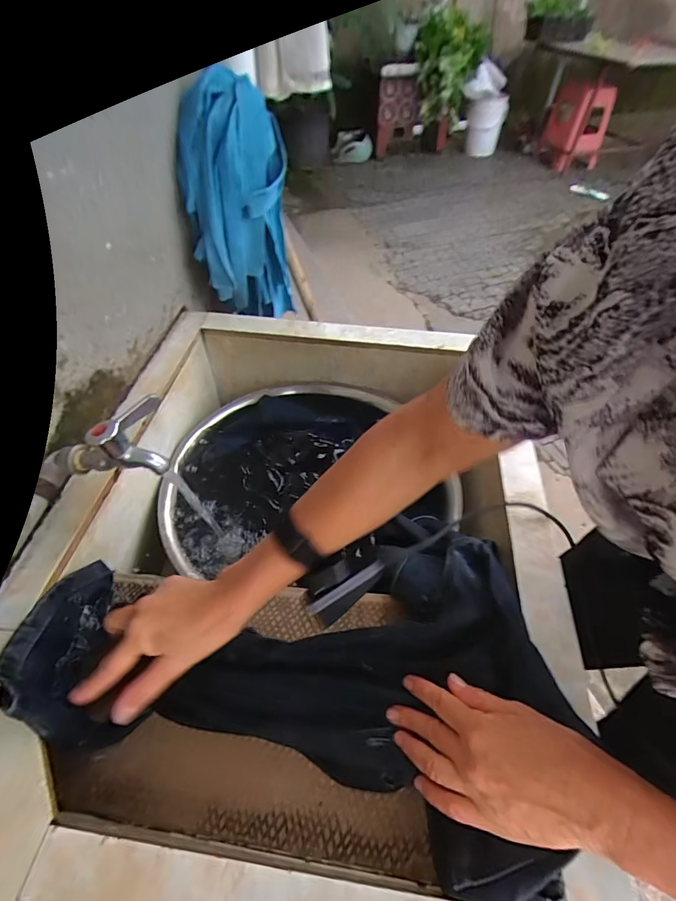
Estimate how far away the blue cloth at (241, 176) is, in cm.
66.0
